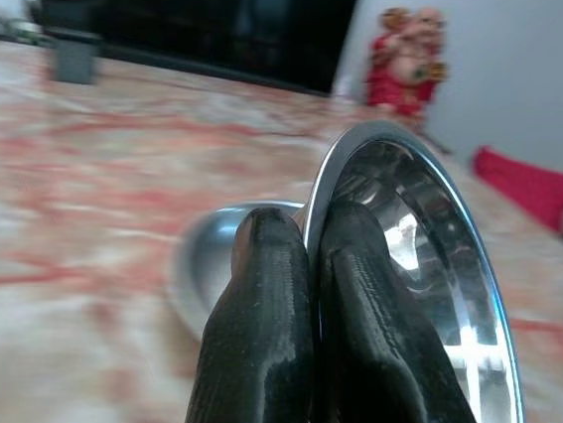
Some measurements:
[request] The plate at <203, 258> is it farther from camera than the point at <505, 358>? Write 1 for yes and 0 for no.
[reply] 1
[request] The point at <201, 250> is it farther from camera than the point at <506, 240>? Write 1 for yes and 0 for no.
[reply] 0
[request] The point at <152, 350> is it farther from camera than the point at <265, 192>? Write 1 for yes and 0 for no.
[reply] 0
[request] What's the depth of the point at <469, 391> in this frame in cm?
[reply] 17.9 centimetres.
